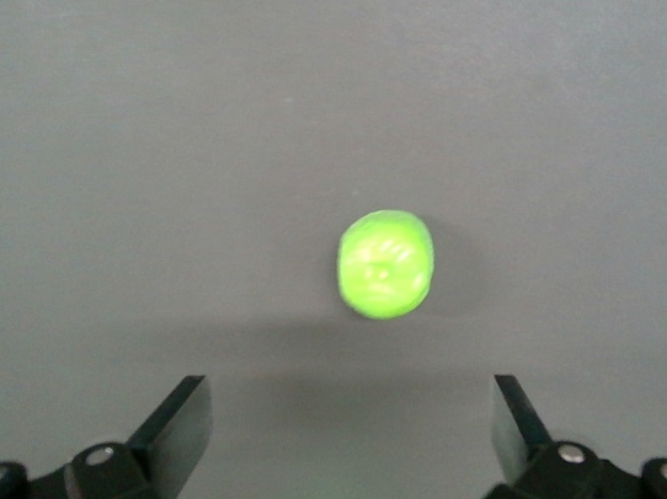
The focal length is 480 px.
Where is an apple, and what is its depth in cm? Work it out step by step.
Pixel: (387, 264)
Edge pixels: (337, 264), (435, 264)
Span in the image = 435 - 337 = 98 px
True span ≈ 6.4 cm
Distance = focal length * true span / span in the image = 480 * 6.4 / 98 = 31.3 cm
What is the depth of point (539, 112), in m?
0.347
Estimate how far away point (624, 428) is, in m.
0.377
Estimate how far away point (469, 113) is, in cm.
35.1
